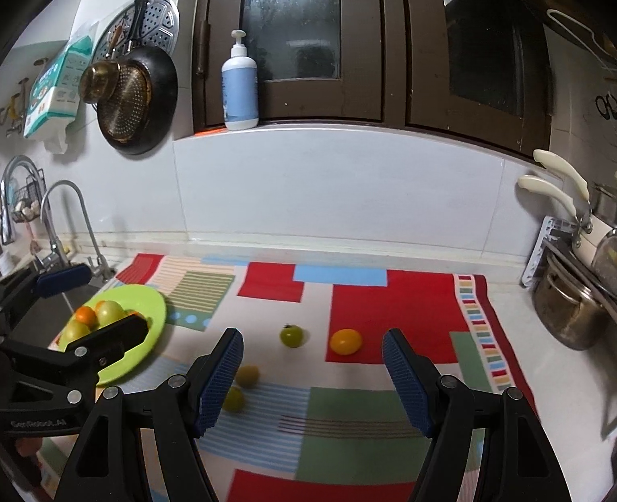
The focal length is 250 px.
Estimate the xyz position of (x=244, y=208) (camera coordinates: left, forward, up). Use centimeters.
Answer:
(11.2, 42.4, 7.6)

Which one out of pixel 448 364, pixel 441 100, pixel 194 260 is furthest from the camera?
pixel 194 260

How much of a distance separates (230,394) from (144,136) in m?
0.435

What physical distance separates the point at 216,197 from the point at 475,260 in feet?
1.626

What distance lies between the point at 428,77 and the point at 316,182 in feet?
0.946

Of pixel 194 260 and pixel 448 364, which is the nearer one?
pixel 448 364

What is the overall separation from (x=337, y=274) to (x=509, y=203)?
13.97 inches

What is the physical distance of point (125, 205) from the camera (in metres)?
0.453

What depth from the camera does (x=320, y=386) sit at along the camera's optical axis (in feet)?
0.802

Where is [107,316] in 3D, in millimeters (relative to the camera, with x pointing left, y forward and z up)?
(301, 270, -93)

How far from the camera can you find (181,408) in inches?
2.36

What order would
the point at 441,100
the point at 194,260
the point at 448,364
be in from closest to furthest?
1. the point at 448,364
2. the point at 441,100
3. the point at 194,260

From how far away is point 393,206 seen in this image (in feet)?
1.267

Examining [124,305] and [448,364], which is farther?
[124,305]

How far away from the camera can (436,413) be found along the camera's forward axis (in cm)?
5.9

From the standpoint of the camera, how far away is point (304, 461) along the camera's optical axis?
16.6 centimetres

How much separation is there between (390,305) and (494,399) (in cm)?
30.1

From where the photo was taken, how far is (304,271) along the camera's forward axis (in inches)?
16.64

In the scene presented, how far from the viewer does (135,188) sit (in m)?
0.429

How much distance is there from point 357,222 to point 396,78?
27.3cm

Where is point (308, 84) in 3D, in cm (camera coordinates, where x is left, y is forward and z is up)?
(0.2, 36.7, 29.5)

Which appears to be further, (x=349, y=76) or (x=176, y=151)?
(x=176, y=151)

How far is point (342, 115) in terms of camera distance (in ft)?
1.267
